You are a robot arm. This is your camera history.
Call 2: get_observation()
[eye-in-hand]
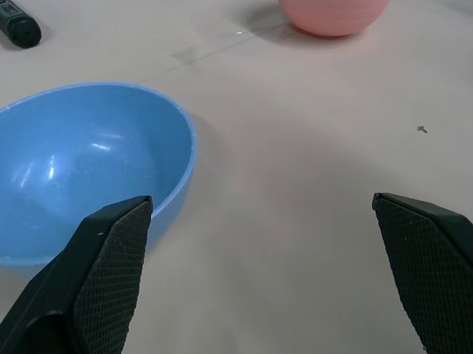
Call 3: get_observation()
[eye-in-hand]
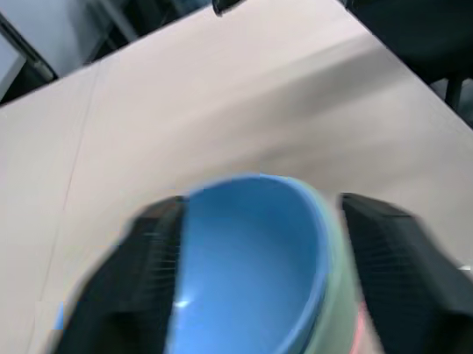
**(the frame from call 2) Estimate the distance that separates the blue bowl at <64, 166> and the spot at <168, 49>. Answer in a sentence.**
distance from the blue bowl at <64, 166> to the spot at <168, 49> is roughly 204 millimeters

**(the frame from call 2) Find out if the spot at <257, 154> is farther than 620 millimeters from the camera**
Nope.

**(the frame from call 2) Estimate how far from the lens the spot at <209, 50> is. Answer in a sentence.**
The camera is separated from the spot at <209, 50> by 381 millimeters.

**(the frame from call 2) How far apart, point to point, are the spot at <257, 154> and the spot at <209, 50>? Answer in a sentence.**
The distance from the spot at <257, 154> to the spot at <209, 50> is 175 millimeters.

